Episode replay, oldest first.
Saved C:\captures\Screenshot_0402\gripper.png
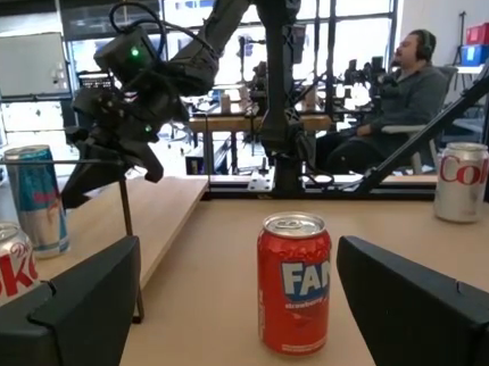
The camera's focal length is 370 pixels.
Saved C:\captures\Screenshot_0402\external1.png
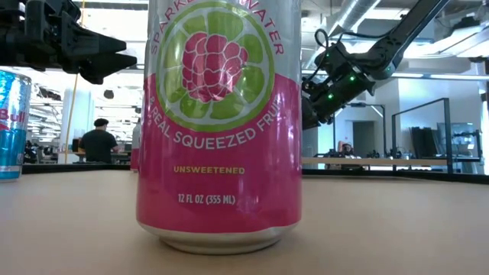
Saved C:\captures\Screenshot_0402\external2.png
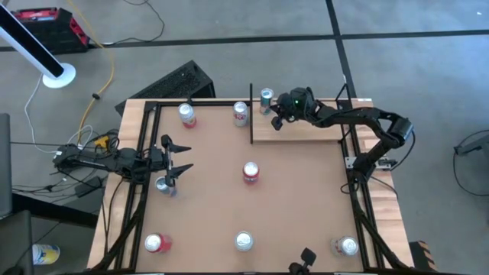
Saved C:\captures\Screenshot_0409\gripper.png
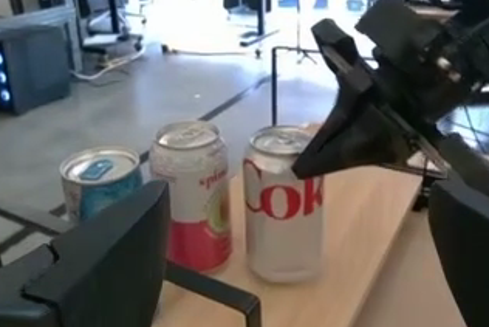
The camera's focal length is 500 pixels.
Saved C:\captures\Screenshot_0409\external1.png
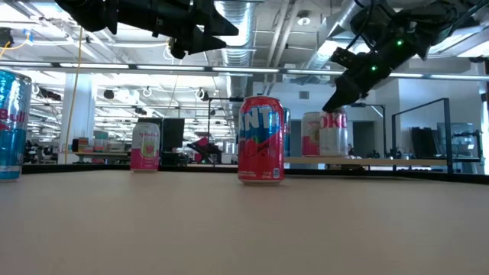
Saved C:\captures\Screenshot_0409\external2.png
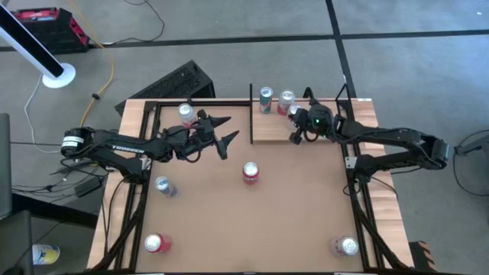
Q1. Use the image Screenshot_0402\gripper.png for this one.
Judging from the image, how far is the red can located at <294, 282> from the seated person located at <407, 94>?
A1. 200.0 centimetres

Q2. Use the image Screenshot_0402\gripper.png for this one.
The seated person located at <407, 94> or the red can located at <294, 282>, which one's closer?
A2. the red can

